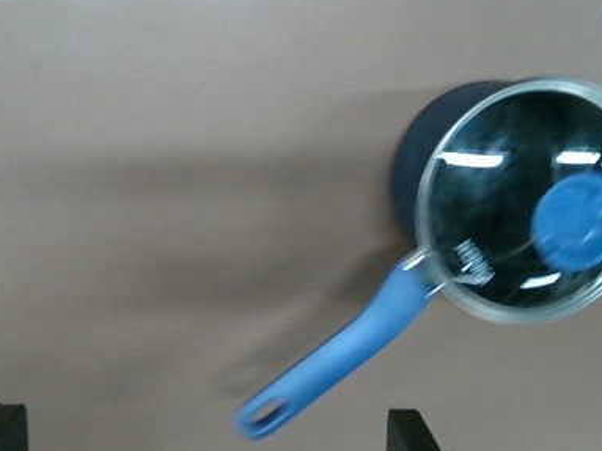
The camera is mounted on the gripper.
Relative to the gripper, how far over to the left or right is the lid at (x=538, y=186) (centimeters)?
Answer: right 20.1 centimeters
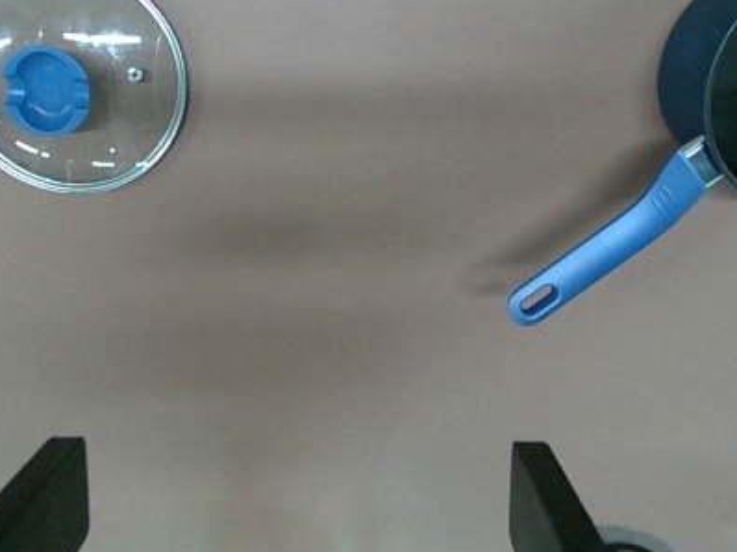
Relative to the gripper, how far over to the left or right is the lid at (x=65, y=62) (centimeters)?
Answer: left 17.5 centimeters
